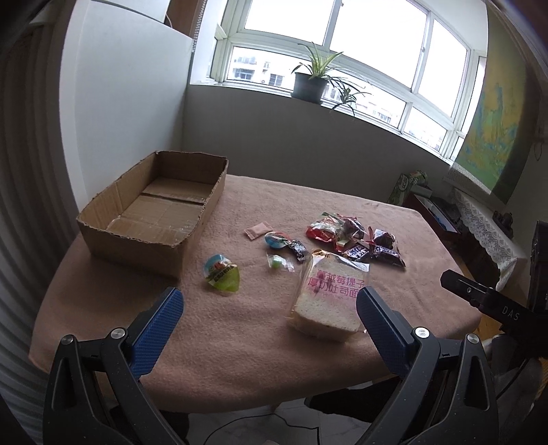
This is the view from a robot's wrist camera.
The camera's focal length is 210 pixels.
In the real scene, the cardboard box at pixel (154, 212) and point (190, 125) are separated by 628 mm, point to point.
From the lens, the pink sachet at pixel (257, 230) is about 345 mm away.
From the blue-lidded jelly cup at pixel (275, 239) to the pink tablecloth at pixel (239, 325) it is 141 mm.
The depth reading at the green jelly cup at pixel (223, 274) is 246 mm.
